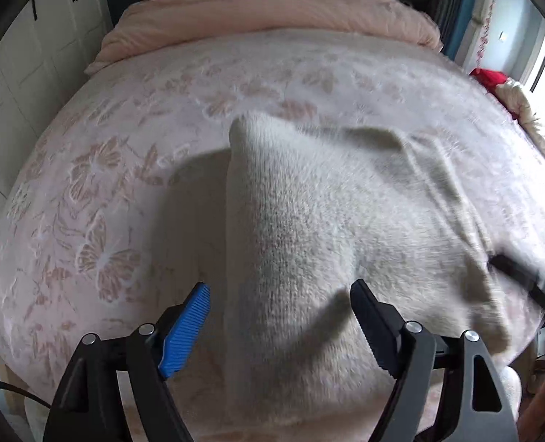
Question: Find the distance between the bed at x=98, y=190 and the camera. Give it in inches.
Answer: 9.4 in.

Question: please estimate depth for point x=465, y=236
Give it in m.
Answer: 0.133 m.

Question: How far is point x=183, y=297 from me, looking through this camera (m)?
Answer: 0.175 m.

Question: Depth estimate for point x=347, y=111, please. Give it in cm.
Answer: 31.0 cm.

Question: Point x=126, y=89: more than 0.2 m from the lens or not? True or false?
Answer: True.

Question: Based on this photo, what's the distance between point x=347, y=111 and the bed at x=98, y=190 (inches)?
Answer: 15.3 in.

